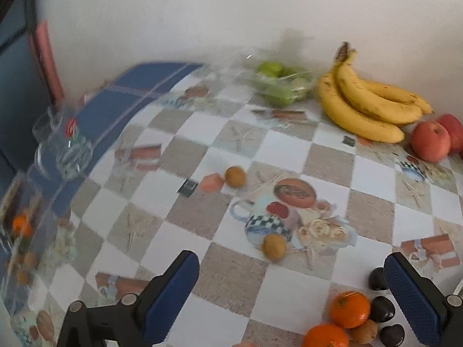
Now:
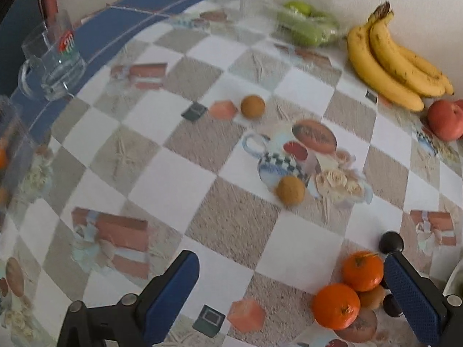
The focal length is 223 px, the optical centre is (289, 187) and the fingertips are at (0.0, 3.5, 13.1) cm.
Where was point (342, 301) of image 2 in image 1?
[327, 339]
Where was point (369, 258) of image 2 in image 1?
[351, 297]
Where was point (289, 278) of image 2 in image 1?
[281, 323]
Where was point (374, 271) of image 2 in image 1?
[358, 308]
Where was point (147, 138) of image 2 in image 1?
[151, 214]
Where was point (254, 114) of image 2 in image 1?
[237, 183]
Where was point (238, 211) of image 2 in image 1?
[231, 270]
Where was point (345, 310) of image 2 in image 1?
[330, 346]
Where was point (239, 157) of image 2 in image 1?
[228, 223]
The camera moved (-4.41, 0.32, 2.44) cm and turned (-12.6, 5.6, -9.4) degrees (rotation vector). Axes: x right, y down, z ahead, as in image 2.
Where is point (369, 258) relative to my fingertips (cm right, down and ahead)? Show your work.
Match in image 1: (351, 297)
Lens distortion: large, but it mostly cancels out here
With the camera's turn undone = (351, 297) rotated by (12.6, -5.6, 9.4) degrees = (311, 246)
Shift in x = 311 - 369 = -58 px
Pixels from centre = 311 - 289 = 22 px
Depth = (focal length × move right - pixels from centre × move ahead) / shift = (223 × (-4.41) - 22 × 2.44) / (-58) = (-983.43 - 53.68) / (-58) = -1037.11 / (-58) = 17.9 cm
Right of the camera ≈ 7.0 cm
Down from the camera ≈ 6.2 cm
Offset = (right, down, depth) - fingertips = (7.0, 6.2, 17.9) - (0.0, 3.5, 13.1) = (7.0, 2.7, 4.8) cm
Would closing now pinch that exact spot? no
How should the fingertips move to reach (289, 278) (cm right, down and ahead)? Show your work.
Match in image 1: (281, 323)
Lens distortion: too large to triangulate
Depth by eye ≈ 17.8 cm
Right of the camera ≈ 0.0 cm
Down from the camera ≈ 7.8 cm
Offset = (right, down, depth) - fingertips = (0.0, 7.8, 17.8) - (0.0, 3.5, 13.1) = (0.0, 4.3, 4.7) cm
Would closing now pinch that exact spot? no
